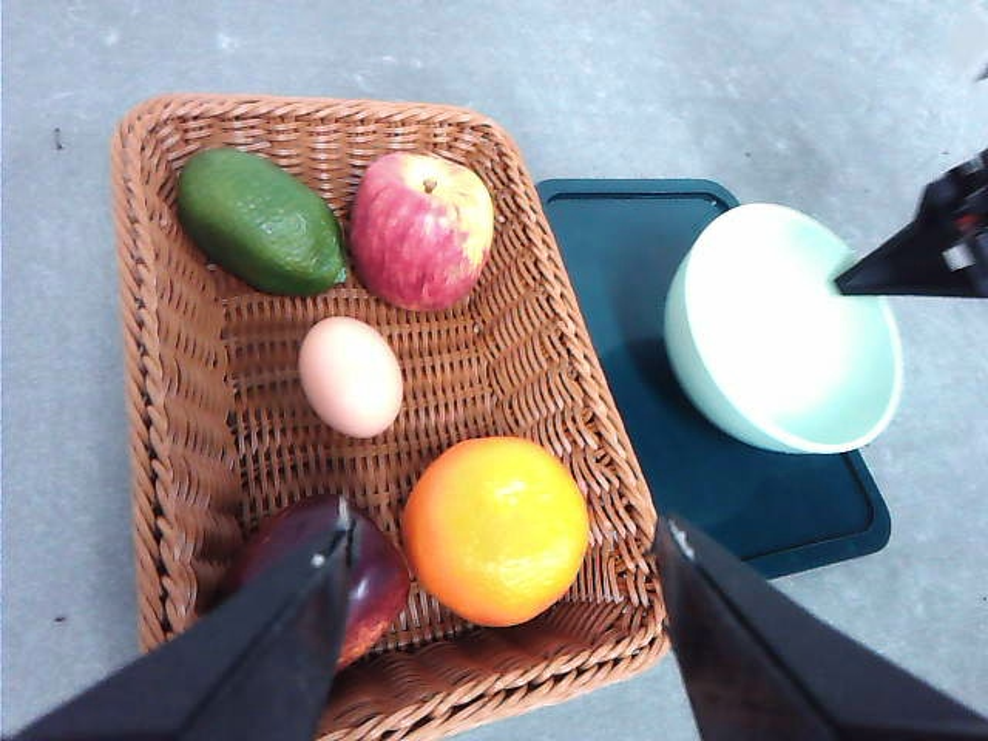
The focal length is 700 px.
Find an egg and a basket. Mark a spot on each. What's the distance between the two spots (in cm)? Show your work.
Egg: pixel (348, 363), depth ≈ 31.0 cm
Basket: pixel (232, 446), depth ≈ 31.5 cm
Offset in the image plane ≈ 6.5 cm
Depth offset = 31.5 - 31.0 = 0.5 cm
Total distance = √(offset in the image plane² + depth offset²) = √(6.5² + 0.5²) = 6.5 cm
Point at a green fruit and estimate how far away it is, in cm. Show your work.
Position in the image: (249, 215)
Edge pixels: (231, 272), (294, 178)
Size in pixels = √((294 - 231)² + (272 - 178)²) = 113 px
Physical size ≈ 5.5 cm
Depth = focal length · physical size / size in pixels = 700 · 5.5 / 113 = 34.1 cm
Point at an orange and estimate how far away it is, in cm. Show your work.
Position in the image: (496, 524)
Edge pixels: (423, 473), (570, 584)
Size in pixels = √((570 - 423)² + (584 - 473)²) = 184 px
Physical size ≈ 7.4 cm
Depth = focal length · physical size / size in pixels = 700 · 7.4 / 184 = 28.2 cm
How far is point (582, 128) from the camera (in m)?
0.509
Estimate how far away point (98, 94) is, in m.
0.400
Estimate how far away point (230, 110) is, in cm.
34.1
